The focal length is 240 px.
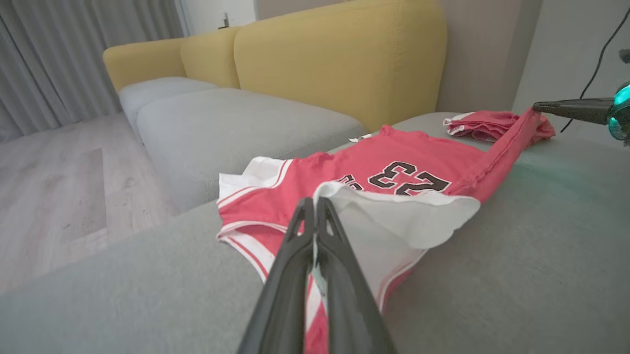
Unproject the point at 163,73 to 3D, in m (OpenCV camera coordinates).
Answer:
(-1.410, -1.072, 2.190)

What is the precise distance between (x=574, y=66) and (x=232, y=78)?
1605 mm

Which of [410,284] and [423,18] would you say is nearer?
[410,284]

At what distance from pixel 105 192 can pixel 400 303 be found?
1.491 m

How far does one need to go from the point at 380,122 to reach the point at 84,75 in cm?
332.6

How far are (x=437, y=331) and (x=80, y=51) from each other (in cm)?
369.1

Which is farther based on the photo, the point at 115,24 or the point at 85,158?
the point at 115,24

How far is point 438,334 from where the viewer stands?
18.1 cm

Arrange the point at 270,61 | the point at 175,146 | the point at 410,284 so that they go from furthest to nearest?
the point at 270,61
the point at 175,146
the point at 410,284

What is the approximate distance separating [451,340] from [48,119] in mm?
3744

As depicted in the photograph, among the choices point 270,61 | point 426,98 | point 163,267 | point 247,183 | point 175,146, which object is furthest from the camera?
point 270,61

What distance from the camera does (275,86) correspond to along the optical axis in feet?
3.838

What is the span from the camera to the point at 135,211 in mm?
1017

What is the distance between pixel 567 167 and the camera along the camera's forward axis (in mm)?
373

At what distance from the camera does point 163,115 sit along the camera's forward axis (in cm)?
95.2

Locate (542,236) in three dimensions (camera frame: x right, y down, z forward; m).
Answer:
(0.251, 0.054, 0.254)

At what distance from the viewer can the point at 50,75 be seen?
227.2cm

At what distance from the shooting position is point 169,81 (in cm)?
188.9

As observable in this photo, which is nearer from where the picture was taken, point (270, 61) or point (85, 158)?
point (270, 61)

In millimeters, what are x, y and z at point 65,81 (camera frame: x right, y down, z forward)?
(-2615, -1117, 2360)

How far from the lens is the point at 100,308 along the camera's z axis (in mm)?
222

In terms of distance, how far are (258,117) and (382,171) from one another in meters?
0.527

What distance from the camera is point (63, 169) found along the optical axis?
1.453 metres
